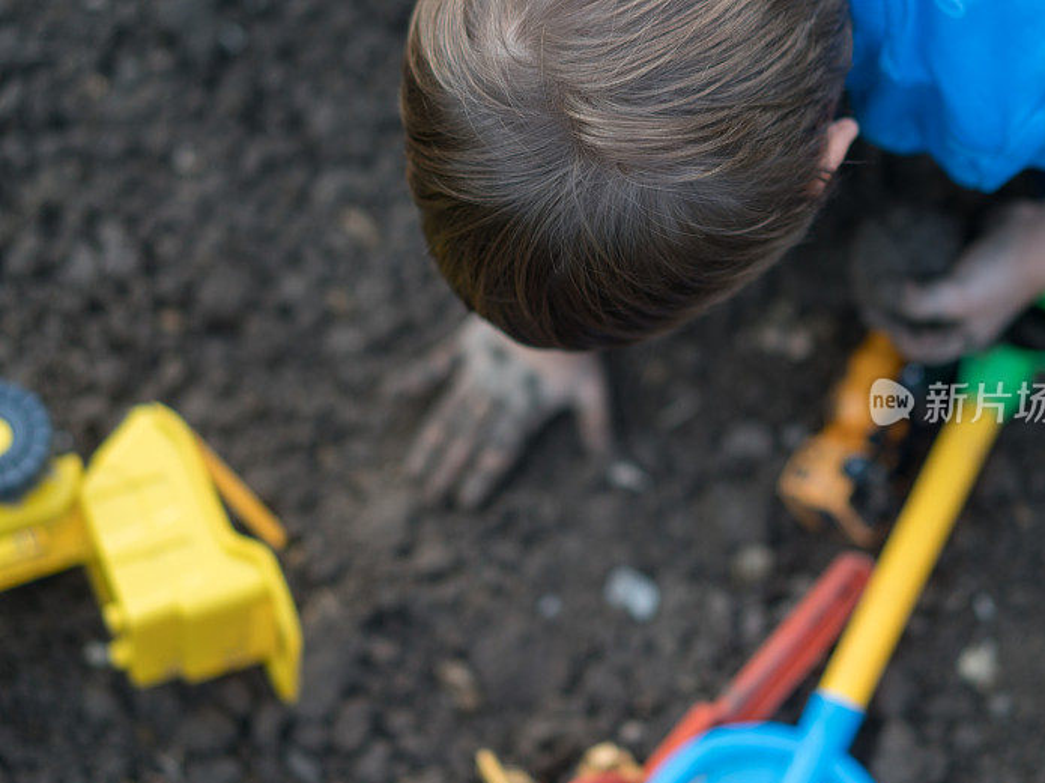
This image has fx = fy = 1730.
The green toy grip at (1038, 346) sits 90.0 centimetres from the camera.
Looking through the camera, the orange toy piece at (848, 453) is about 88.7 centimetres away.
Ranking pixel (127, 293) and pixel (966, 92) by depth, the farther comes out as pixel (127, 293).
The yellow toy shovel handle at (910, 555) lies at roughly 84.1 centimetres from the camera.
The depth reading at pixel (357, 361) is 92.4 centimetres.
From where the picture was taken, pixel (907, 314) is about 88.3 centimetres away.
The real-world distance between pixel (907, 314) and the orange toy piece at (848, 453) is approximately 7.7 centimetres.
